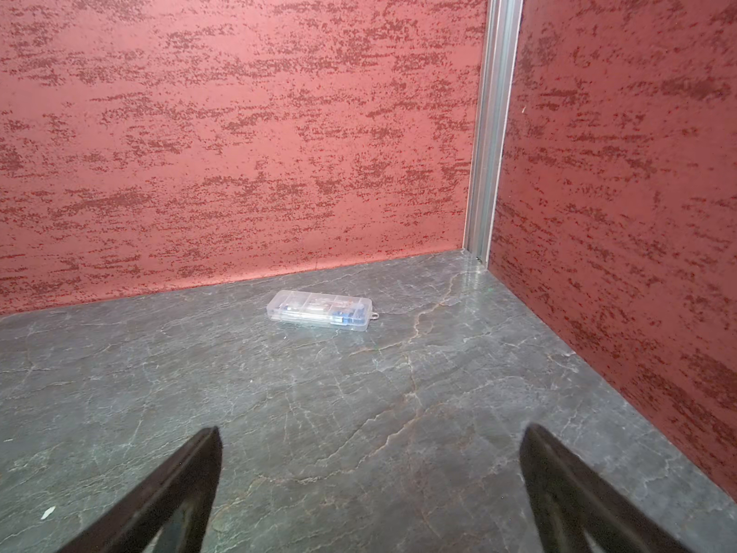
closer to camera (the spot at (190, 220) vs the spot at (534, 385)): the spot at (534, 385)
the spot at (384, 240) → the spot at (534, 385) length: 0.31 m
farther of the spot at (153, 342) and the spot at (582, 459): the spot at (153, 342)
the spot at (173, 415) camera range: 0.28 m
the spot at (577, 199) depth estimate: 0.35 m
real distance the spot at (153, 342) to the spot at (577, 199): 0.51 m
